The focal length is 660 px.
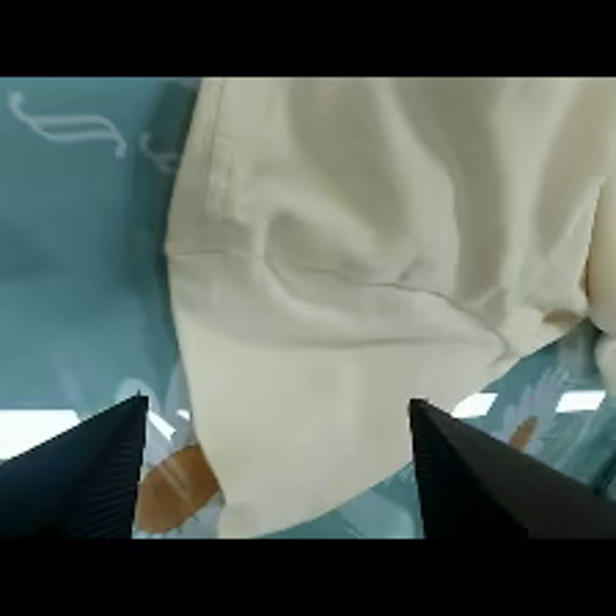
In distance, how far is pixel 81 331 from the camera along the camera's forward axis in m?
0.19

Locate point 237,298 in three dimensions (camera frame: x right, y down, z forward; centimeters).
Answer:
(-1.7, -0.7, 22.3)

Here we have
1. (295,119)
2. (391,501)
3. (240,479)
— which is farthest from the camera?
(391,501)

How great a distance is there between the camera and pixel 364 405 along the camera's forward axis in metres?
0.31

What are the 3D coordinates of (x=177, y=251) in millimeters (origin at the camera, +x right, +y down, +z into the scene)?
(-33, -20, 200)

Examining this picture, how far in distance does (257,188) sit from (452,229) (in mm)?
118

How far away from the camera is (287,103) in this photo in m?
0.20

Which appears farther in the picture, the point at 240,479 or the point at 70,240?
the point at 240,479

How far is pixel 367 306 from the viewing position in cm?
27.5

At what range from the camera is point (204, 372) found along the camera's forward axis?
226mm

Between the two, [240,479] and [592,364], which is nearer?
[240,479]

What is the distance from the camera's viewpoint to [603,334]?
18.92 inches

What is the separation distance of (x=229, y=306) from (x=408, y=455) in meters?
0.18

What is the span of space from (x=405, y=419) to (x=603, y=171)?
7.00 inches

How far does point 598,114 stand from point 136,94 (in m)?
0.26

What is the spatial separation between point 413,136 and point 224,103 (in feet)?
0.29

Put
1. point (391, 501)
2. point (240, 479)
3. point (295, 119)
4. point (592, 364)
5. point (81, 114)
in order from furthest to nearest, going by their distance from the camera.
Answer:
point (592, 364)
point (391, 501)
point (240, 479)
point (295, 119)
point (81, 114)

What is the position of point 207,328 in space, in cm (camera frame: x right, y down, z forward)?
(-2.6, 0.3, 21.9)

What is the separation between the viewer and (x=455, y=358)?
348 mm

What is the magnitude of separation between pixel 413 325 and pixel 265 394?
9.0cm

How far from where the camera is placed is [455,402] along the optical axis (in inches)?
14.59

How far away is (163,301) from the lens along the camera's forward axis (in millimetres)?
205

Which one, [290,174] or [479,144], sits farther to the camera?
[479,144]
